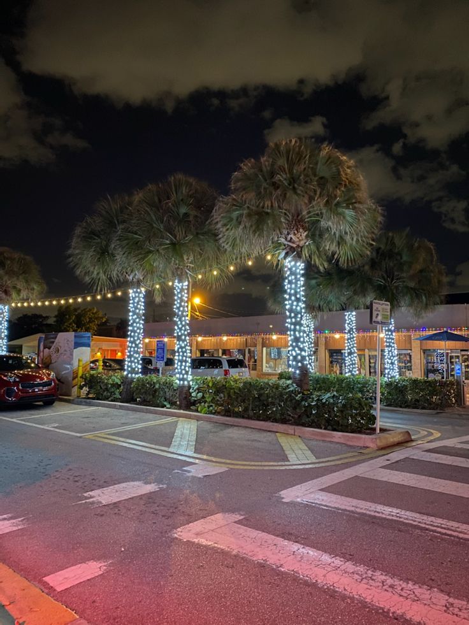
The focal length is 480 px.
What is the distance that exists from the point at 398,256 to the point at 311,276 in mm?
3566

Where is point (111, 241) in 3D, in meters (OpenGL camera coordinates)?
(-4.15, 2.40, -15.98)

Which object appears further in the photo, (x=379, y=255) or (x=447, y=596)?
(x=379, y=255)

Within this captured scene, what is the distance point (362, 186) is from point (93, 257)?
30.3 feet

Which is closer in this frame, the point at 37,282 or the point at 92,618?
the point at 92,618

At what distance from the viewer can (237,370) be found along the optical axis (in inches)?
840

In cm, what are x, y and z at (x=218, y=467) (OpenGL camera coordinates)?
(-26, -255, -782)

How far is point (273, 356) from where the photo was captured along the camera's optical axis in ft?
103

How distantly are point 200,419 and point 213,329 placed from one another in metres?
21.1

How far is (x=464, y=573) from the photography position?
3.99m

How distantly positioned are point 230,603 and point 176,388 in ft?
37.1

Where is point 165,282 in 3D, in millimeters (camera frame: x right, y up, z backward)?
(-2436, 1065, -16906)

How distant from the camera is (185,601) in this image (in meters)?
3.61

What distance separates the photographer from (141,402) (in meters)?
15.9

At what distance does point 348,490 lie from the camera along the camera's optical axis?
6391 mm

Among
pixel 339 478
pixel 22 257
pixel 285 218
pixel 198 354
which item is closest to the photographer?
pixel 339 478

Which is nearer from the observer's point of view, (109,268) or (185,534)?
(185,534)

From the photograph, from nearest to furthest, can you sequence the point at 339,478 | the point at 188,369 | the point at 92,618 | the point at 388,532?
the point at 92,618 → the point at 388,532 → the point at 339,478 → the point at 188,369

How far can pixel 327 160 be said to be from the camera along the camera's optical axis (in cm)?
1102

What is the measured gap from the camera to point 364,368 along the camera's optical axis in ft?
93.8

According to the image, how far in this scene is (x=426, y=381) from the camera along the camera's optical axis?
15.9 meters

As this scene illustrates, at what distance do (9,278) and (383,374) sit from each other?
19965mm

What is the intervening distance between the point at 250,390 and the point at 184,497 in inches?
238
